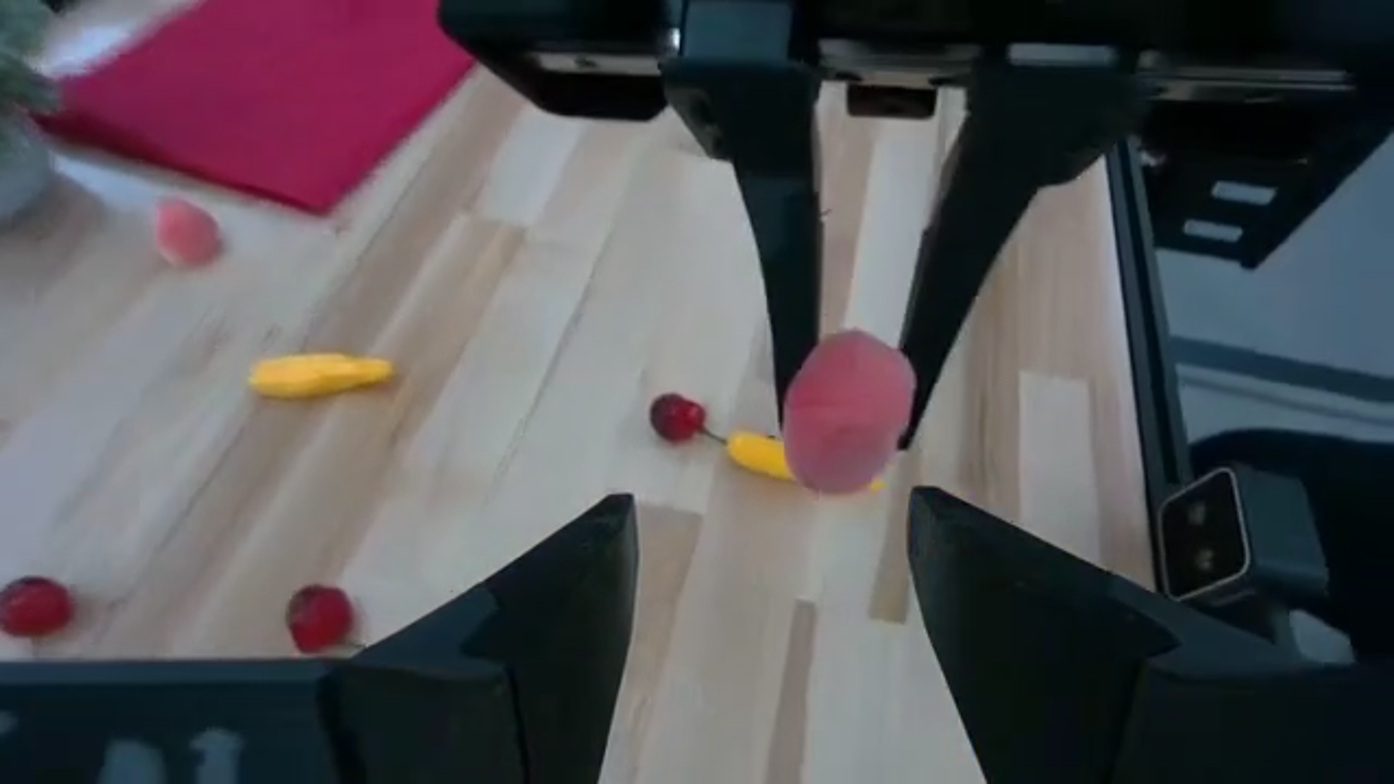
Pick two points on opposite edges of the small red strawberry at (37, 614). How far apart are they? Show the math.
True span ≈ 2.1 cm
Edges: (37, 578), (37, 637)
Span in the image = 637 − 578 = 59 px
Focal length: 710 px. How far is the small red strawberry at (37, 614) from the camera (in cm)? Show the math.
Depth = focal length × true span / span in the image = 710 × 2.1 / 59 = 25.3 cm
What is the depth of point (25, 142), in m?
0.363
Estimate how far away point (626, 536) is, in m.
0.093
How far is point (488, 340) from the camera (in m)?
0.347
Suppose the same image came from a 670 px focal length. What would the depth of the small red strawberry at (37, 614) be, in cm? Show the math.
Depth = focal length × true span / span in the image = 670 × 2.1 / 59 = 23.8 cm
